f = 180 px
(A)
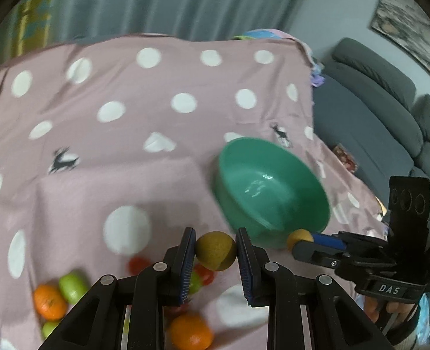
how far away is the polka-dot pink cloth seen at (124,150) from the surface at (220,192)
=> ~20.7 centimeters
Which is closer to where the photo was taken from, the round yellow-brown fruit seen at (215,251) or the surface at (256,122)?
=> the round yellow-brown fruit seen at (215,251)
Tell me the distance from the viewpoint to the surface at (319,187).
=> ~30.4 centimeters
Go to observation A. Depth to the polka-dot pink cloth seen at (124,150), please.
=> ~32.0 centimeters
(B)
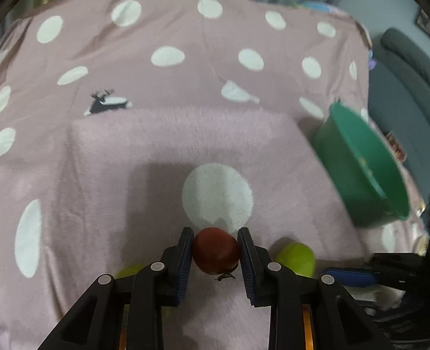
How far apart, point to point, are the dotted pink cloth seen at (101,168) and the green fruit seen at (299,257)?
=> ~19.2 centimeters
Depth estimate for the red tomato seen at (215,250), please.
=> ~10.0 centimeters
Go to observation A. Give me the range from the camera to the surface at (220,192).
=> ~26.2 centimeters
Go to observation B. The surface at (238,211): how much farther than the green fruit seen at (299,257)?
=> ~4.4 centimeters
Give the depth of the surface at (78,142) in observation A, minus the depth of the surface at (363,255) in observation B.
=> 16.6 centimeters
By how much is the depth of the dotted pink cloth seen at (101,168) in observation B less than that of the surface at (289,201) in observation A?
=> 20.4 centimeters
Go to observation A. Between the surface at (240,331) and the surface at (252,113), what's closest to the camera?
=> the surface at (240,331)
